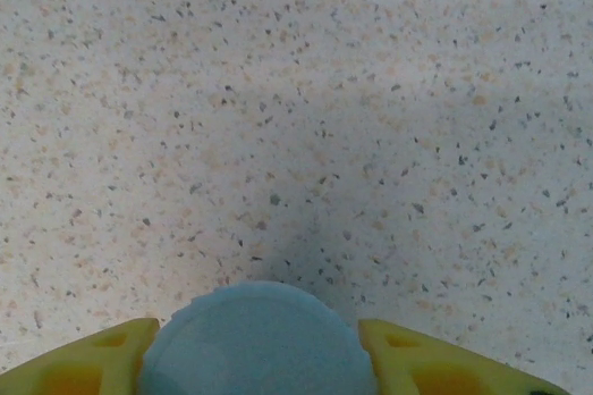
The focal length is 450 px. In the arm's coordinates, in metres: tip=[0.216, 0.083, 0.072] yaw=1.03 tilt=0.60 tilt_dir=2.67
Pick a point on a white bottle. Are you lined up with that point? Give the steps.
White bottle: at (257, 370)
Where the gripper would land if it went straight down: (259, 346)
Offset right in the image: about 0.001 m
Offset up in the image: about 0.001 m
Image right, in the arm's axes = (cos(yaw), sin(yaw)) = (cos(1.03), sin(1.03)) = (0.515, 0.857)
Image up, in the arm's axes = (-sin(yaw), cos(yaw)) = (-0.857, 0.515)
Move = offset right * image right + offset up * image up = 0.001 * (0.515, 0.857) + 0.001 * (-0.857, 0.515) = (0.000, 0.001) m
Target = tip + move = (0.216, 0.083) + (0.000, 0.001) = (0.216, 0.084) m
Length of the move = sqrt(0.000^2 + 0.001^2) = 0.001 m
Lined up (within 0.02 m)? 0.001 < 0.02, so yes
